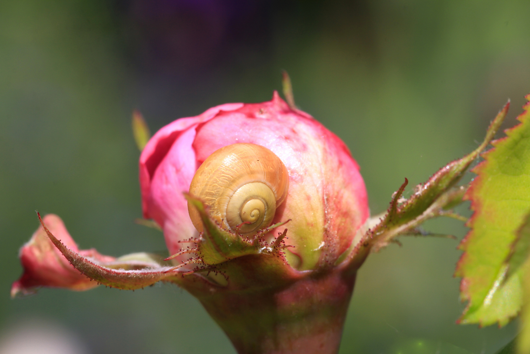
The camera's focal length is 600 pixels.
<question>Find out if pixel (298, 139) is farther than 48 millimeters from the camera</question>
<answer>yes</answer>
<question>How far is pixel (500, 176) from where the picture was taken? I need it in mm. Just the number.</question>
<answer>72</answer>
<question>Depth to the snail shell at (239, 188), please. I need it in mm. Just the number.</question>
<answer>79</answer>
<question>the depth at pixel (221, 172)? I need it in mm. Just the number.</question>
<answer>78</answer>
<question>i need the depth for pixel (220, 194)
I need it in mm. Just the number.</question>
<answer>78</answer>
